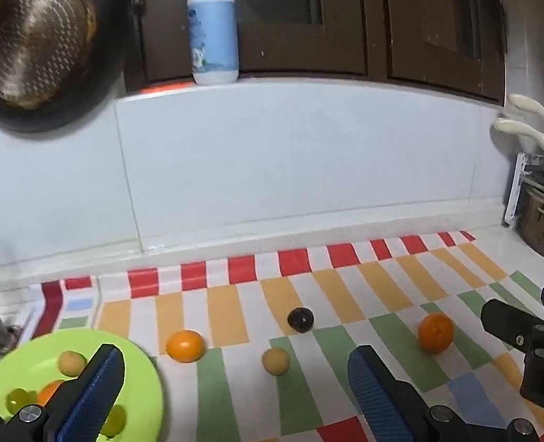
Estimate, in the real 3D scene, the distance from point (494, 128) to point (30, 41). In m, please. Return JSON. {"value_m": 0.718}
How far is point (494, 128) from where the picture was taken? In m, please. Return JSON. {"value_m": 0.485}
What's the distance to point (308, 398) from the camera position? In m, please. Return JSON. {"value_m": 0.250}
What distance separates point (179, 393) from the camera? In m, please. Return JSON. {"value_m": 0.251}
